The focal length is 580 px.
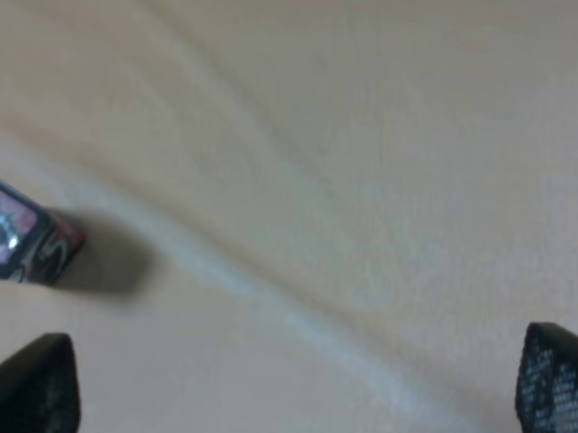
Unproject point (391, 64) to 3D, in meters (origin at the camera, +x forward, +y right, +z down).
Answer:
(0.416, 0.072, -0.108)

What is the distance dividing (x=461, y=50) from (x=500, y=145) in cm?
7.5

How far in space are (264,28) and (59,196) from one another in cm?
18.0

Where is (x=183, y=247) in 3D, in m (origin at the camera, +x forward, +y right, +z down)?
(0.376, -0.068, 0.020)

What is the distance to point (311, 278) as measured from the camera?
1.247 ft

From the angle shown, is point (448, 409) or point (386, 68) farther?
point (386, 68)

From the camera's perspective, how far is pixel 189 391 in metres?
0.359

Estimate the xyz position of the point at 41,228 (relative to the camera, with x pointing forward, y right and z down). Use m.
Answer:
(0.299, -0.126, 0.006)

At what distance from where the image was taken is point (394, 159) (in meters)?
0.402

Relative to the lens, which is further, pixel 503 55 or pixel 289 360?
pixel 503 55

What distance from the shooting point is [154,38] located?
0.403 meters

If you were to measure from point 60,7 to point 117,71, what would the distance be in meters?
0.060

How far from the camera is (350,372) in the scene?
14.61 inches

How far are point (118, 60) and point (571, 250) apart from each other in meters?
0.333

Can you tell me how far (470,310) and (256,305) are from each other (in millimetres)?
141

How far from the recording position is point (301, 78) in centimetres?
40.8

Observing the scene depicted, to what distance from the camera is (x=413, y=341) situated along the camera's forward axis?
1.243 ft

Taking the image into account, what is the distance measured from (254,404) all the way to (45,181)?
194mm

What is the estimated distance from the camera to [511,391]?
0.379 m

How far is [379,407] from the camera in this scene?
369 millimetres
